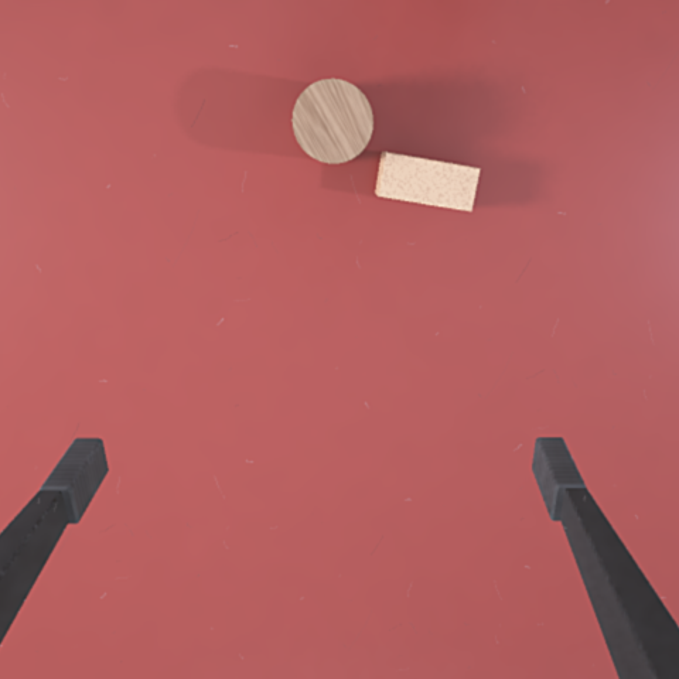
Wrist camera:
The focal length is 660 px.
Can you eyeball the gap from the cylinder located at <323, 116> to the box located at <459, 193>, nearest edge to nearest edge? 1.5 centimetres
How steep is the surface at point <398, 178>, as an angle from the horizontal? 0 degrees
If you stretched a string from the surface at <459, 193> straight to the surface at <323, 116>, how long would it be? 10.9 centimetres
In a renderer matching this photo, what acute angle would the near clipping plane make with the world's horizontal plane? 16 degrees
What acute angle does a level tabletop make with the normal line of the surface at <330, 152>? 90 degrees
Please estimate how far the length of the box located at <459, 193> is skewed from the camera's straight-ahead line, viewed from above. 77 degrees
